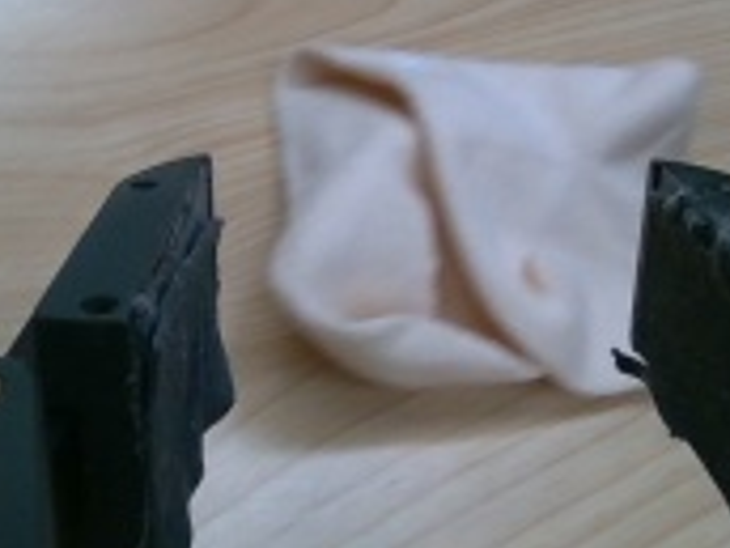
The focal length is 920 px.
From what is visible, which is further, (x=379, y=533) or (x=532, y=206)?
(x=532, y=206)

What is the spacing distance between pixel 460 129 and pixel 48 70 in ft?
0.276

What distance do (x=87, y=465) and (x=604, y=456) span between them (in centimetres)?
13.4

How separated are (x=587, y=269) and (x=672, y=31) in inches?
4.87

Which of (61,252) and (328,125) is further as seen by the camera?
(328,125)

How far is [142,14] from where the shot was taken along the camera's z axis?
0.201 meters

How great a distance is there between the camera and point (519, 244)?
0.175m

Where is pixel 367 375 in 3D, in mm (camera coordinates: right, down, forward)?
(0, 18, 162)

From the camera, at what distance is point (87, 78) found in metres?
0.186

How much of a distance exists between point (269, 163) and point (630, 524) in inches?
3.91

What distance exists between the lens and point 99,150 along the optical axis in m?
0.178

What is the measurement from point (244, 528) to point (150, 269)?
0.287ft

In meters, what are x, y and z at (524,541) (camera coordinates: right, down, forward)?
(0.028, 0.047, 0.166)

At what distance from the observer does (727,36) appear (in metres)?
0.285

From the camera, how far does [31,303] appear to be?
156 millimetres

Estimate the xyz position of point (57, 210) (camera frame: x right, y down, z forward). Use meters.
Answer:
(-0.057, -0.012, 0.167)

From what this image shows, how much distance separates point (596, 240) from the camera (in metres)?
0.191

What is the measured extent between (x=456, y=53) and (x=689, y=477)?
0.375ft

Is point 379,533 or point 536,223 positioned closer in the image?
point 379,533

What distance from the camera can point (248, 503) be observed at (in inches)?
5.95

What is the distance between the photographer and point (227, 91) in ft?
0.649
